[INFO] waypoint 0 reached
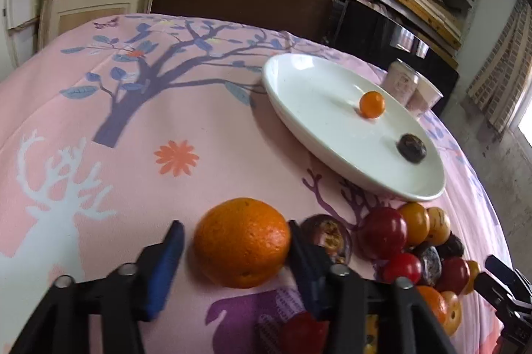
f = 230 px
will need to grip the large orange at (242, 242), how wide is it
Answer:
1.7 in
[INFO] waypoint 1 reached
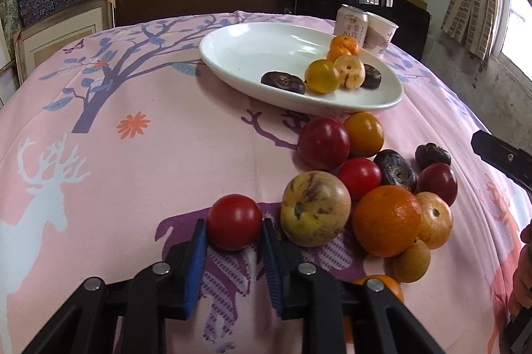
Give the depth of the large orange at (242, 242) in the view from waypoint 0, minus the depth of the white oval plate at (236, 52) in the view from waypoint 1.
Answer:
-7.4 in
